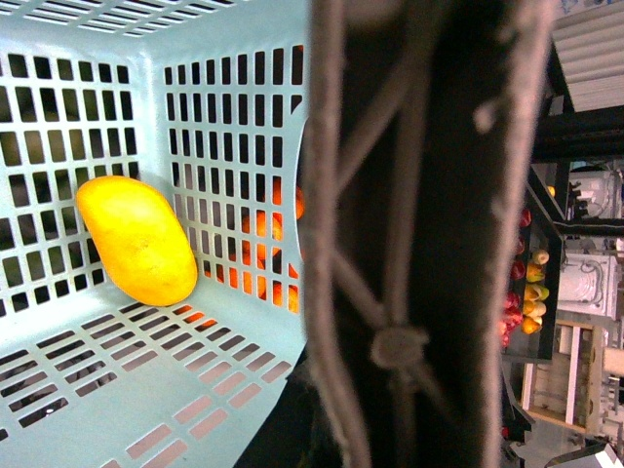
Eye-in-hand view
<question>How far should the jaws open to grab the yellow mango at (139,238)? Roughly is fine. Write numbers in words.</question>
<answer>Six centimetres.</answer>
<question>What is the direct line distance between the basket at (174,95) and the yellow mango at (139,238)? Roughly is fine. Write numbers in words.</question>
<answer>Eleven centimetres.</answer>
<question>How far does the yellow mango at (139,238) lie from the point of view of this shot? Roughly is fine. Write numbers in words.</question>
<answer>Twenty-seven centimetres.</answer>
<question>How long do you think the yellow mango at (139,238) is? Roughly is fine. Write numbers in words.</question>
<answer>Eleven centimetres.</answer>
